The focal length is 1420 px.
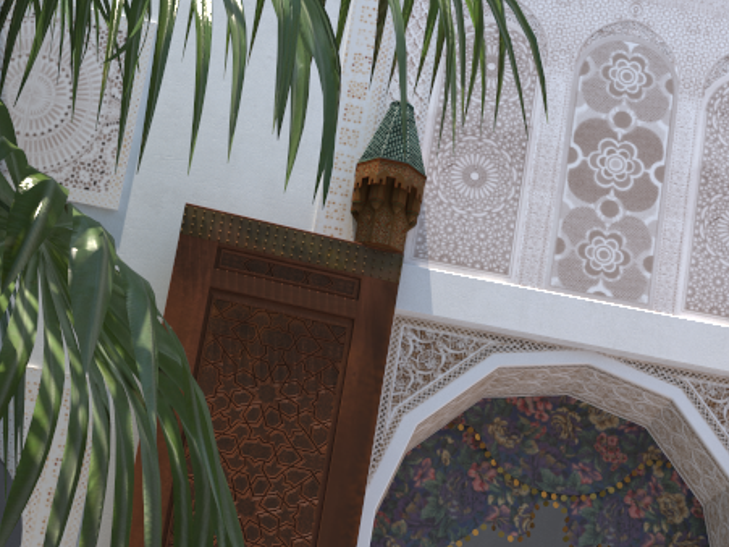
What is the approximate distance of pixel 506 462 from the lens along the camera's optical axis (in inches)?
156

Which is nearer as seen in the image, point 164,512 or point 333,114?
point 333,114

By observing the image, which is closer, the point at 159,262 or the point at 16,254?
the point at 16,254

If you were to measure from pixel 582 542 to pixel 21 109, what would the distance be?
190 cm

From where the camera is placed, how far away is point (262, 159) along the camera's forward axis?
3966 millimetres

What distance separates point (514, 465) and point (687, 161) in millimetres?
967

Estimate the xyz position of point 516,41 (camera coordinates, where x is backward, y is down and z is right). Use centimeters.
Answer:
(-417, -63, 43)

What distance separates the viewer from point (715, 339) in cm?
385

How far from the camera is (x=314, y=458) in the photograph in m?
3.56

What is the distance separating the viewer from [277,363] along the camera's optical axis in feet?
11.9

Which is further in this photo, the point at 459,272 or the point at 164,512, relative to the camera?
the point at 459,272

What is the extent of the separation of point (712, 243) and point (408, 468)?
1.04 meters

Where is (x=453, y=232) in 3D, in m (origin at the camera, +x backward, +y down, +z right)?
(-3.93, -0.11, 0.24)

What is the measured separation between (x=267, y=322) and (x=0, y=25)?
4.45 feet

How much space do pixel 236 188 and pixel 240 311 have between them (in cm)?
40

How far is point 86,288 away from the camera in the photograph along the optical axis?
212cm

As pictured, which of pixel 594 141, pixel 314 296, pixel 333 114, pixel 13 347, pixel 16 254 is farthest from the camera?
pixel 594 141

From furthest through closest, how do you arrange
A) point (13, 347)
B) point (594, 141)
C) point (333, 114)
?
point (594, 141) → point (13, 347) → point (333, 114)

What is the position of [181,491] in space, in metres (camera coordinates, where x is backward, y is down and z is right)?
(-2.64, 0.40, -0.34)

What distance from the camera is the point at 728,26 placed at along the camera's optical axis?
4248 mm

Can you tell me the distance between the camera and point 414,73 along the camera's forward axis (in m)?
4.10

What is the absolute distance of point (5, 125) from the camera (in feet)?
7.77

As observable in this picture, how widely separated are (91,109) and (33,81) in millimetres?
167
